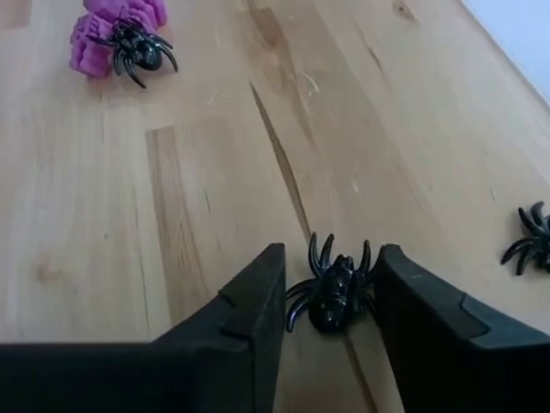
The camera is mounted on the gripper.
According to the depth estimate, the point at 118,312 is 11 cm from the camera.
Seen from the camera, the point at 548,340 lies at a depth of 6 cm.
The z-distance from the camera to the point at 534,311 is 10 cm.
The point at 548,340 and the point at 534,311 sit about 5 cm from each other.
